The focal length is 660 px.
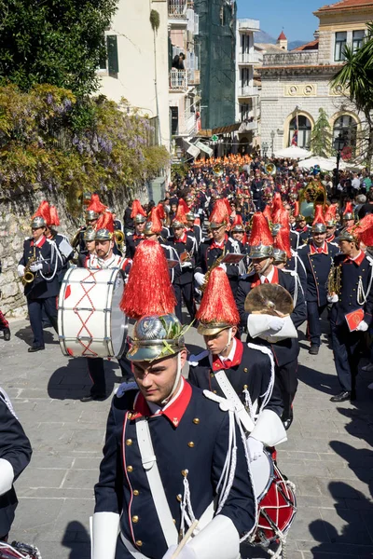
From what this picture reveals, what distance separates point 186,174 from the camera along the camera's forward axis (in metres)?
35.8

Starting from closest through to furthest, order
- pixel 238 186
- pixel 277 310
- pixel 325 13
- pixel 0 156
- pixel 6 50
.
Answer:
1. pixel 277 310
2. pixel 0 156
3. pixel 6 50
4. pixel 238 186
5. pixel 325 13

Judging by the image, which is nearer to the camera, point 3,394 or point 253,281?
point 3,394

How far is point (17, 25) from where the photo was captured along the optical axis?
13234 millimetres

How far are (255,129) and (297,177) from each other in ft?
124

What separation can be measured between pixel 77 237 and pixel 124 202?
8.30 meters

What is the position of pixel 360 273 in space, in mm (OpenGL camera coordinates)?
(1959, 68, -7441)

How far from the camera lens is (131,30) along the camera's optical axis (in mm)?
28547

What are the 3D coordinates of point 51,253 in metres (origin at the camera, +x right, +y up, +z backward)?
(-1.91, 0.36, -9.37)

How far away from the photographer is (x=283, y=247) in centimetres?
823

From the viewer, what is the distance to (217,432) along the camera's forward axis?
9.13ft

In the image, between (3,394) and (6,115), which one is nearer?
(3,394)

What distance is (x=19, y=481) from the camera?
570 cm

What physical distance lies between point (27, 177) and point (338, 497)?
8123mm

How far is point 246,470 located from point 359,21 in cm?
5252

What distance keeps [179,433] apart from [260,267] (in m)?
3.81

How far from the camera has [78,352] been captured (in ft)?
21.1

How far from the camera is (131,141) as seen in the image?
18500mm

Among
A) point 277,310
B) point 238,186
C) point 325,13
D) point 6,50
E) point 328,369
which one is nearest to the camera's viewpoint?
point 277,310

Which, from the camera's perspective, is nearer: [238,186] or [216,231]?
[216,231]

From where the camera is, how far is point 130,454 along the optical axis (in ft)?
9.11

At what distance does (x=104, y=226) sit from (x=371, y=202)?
23.5 feet

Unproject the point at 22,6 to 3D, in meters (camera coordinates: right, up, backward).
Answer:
(-3.24, 5.41, -13.09)
